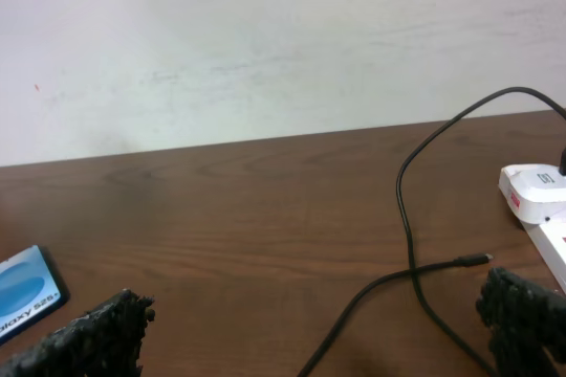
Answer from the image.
> What's the straight-line gap from fingertip to the phone?
about 433 mm
